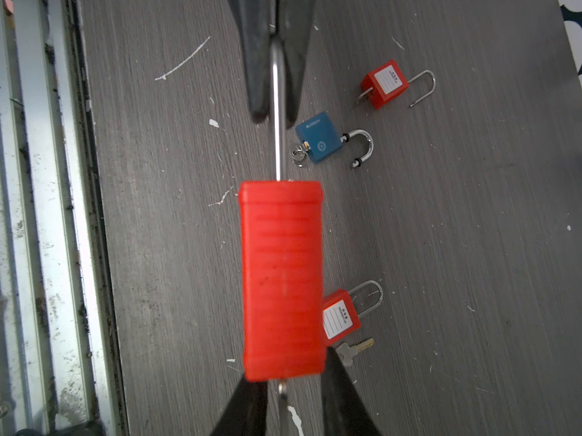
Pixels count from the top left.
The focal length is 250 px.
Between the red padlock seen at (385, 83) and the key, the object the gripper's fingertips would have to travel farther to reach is the red padlock.
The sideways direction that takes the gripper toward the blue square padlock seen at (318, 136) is right.
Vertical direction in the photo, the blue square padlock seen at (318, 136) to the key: down.
